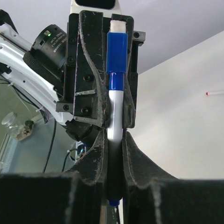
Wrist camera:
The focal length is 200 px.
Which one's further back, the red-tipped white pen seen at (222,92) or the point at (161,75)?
point at (161,75)
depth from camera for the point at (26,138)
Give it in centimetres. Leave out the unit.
91.5
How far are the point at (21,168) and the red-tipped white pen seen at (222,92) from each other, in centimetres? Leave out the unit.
74.6
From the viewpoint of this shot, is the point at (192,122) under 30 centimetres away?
no
